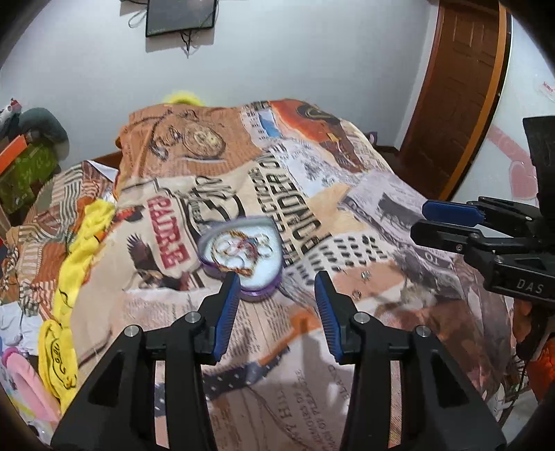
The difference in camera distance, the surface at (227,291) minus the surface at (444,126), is -48.1in.
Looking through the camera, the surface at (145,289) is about 7.9in away.
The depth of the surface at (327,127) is 25.8in.
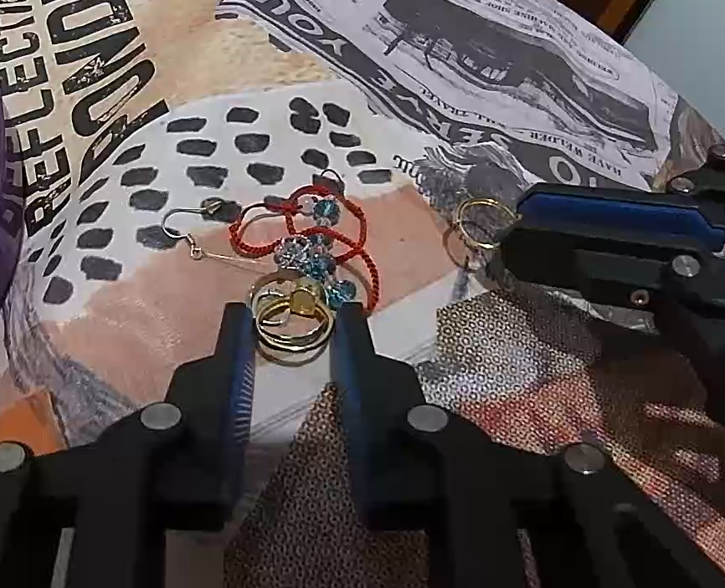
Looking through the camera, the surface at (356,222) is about 5.9in away.
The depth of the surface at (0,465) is 2.4in.
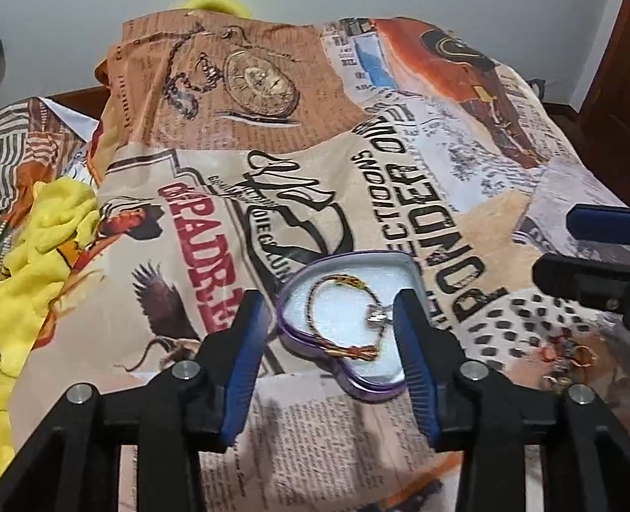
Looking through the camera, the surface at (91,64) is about 43.0in away.
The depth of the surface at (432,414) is 2.9in.
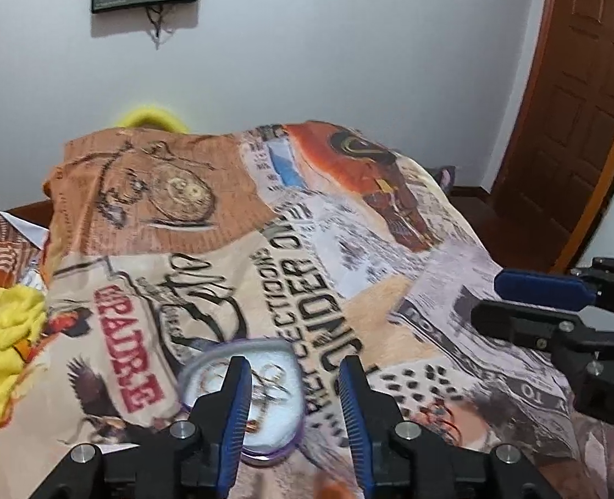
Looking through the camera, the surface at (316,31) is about 47.8in away.
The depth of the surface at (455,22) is 52.8in.
